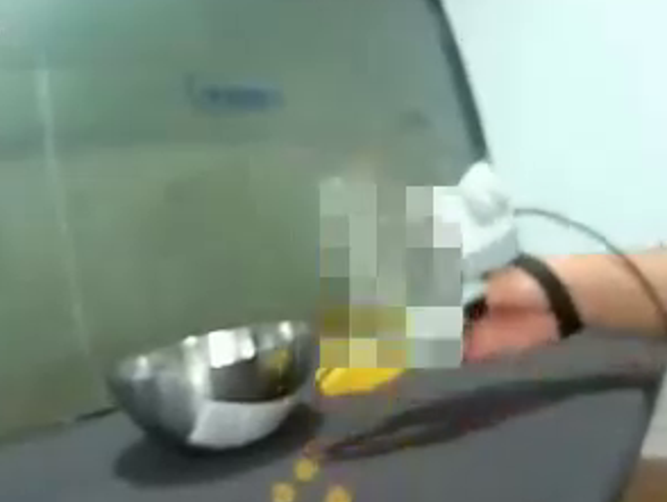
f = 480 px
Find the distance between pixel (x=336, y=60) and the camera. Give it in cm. Around 120.1 cm.
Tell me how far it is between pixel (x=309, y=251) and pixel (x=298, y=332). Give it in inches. Looks like 23.6 in.
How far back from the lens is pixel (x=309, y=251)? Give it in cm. The camera is 106.1 cm from pixel (x=309, y=251).
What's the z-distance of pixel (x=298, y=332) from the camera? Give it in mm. 468 mm or so.
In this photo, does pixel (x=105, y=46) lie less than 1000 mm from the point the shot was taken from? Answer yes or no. Yes
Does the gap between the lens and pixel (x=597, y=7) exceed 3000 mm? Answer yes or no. No
